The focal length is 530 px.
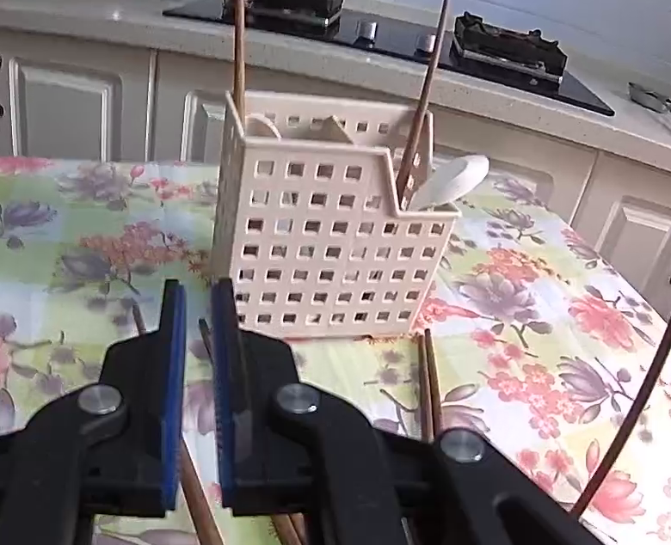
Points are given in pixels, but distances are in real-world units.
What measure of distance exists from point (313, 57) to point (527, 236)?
0.400m

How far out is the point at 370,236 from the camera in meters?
0.325

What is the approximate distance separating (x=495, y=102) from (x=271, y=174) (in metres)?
0.558

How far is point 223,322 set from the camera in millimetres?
105

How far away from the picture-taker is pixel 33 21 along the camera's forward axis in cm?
74.3

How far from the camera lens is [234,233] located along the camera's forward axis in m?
0.299

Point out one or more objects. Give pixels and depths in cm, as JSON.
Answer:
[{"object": "basket", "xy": [331, 255], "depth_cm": 32.9}, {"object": "white spoon", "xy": [452, 178], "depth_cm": 34.5}, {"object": "chopstick", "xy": [210, 534], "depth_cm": 23.2}]

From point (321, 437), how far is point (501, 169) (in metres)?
0.797

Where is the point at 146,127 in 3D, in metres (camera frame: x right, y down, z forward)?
(-0.325, -0.249, 0.853)

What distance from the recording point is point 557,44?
90.4 cm

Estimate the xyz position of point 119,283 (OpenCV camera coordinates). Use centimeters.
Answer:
(-15.8, 1.1, 37.1)

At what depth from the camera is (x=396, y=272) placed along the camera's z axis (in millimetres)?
356

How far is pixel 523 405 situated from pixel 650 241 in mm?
656

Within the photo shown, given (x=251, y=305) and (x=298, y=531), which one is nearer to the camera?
(x=298, y=531)

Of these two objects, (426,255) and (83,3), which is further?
(83,3)

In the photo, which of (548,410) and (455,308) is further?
(455,308)

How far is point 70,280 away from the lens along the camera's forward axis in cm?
35.9

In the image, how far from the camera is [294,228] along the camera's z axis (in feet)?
1.002
